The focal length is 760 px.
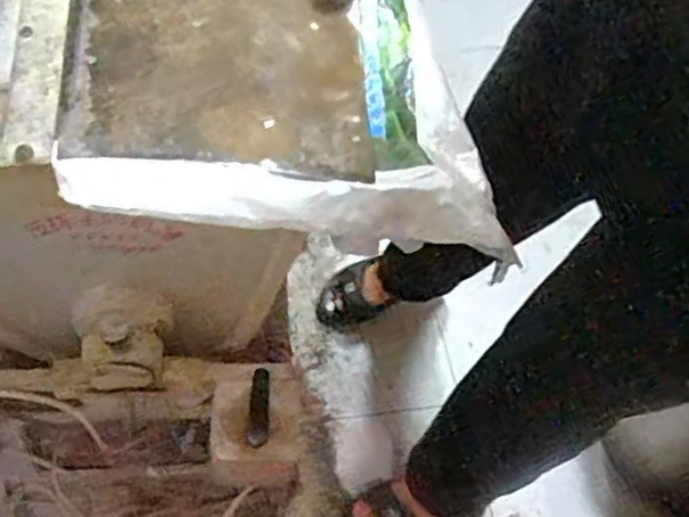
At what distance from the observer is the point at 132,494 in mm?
1095

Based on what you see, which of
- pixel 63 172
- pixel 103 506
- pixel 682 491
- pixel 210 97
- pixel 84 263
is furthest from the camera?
pixel 682 491

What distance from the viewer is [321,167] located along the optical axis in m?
0.592

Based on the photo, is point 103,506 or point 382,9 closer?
point 382,9

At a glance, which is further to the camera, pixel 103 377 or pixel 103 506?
pixel 103 506

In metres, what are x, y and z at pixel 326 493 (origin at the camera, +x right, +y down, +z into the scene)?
(-0.029, 0.357, 1.129)

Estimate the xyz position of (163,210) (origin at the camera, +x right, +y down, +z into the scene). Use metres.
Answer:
(-0.131, -0.035, 0.539)

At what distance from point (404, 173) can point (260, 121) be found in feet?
0.397

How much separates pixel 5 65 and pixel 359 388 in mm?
822

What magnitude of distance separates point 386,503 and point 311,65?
2.411 ft

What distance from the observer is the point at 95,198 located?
525 mm

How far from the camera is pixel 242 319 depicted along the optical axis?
79.3cm

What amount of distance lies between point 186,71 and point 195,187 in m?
0.107

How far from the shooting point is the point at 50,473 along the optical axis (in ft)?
3.408

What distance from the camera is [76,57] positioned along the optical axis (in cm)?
58.2

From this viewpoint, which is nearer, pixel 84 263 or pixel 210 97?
pixel 210 97

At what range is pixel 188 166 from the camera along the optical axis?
1.815 ft

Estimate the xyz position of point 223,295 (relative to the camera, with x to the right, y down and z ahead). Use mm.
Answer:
(-124, 38, 763)

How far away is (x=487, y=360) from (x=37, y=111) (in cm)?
58.4

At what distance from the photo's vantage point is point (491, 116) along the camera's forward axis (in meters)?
0.798

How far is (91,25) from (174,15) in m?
0.068

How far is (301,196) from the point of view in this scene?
22.58 inches

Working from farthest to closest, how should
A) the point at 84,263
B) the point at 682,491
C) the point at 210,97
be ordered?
the point at 682,491 > the point at 84,263 > the point at 210,97
